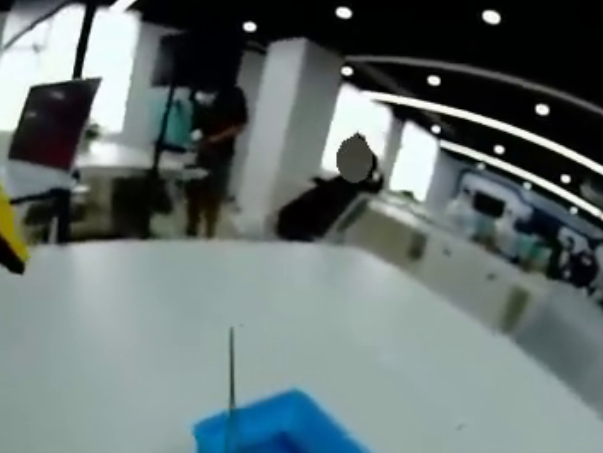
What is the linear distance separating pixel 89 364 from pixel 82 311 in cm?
12.3

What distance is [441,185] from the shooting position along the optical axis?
5.92m

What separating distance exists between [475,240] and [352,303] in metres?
4.43

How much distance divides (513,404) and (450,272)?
2016 mm

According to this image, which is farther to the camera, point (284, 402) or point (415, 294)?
point (415, 294)

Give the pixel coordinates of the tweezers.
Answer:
[231,411]

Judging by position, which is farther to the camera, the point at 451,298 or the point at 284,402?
the point at 451,298

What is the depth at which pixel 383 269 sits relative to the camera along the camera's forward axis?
1.12m

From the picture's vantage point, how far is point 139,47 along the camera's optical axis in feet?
11.90

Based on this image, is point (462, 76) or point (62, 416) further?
point (462, 76)

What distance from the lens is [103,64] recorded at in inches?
134.74

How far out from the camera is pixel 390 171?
18.705 feet

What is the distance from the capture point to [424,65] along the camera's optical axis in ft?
11.45

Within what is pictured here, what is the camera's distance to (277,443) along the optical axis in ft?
1.00

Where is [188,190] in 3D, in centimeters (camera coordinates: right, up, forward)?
(-74.0, 26.0, 235.8)

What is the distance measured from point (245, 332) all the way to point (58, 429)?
0.30 m

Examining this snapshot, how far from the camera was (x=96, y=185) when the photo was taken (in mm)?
2638

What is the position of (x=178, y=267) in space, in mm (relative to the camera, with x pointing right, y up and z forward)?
(-236, -75, 666)
